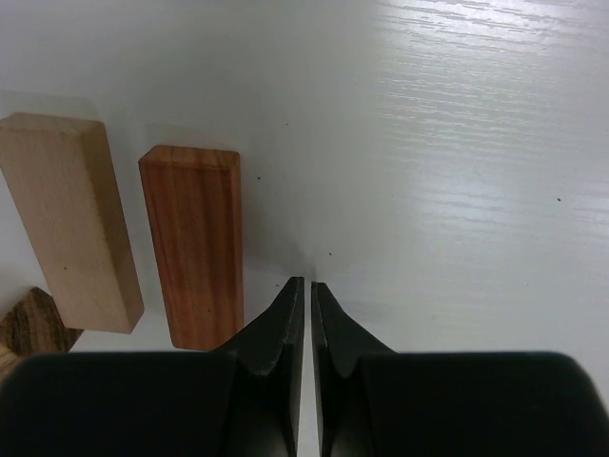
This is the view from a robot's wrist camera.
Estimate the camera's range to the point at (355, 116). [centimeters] The depth of the point at (355, 116) is 11.8 cm.
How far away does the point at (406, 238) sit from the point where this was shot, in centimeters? In this image, the depth of the point at (406, 238) is roughly 14.2 cm.
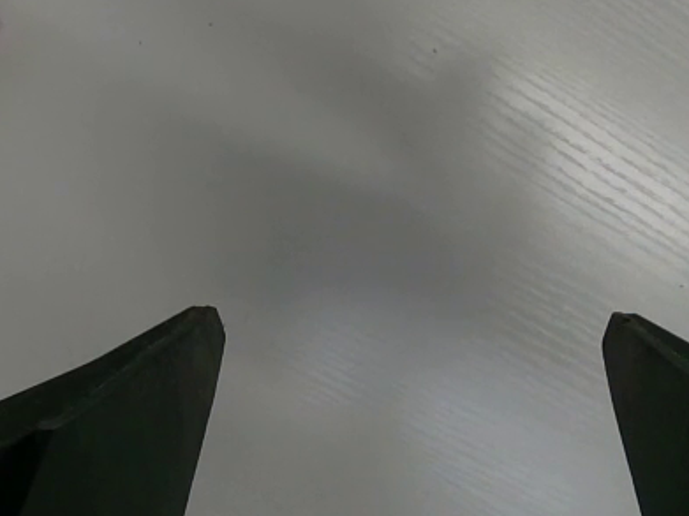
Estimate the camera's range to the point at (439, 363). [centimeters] The depth of the point at (439, 363) is 27.5 cm.
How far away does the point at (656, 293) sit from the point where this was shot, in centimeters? In this image, the depth of the point at (656, 293) is roughly 25.6 cm.
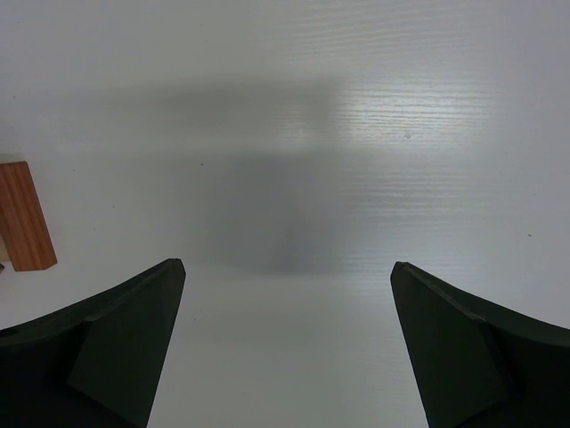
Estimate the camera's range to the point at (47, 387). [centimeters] The depth of the point at (47, 387) is 6.6 cm.
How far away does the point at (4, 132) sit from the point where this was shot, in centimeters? In this image, the depth of the point at (4, 132) is roughly 27.2 cm.
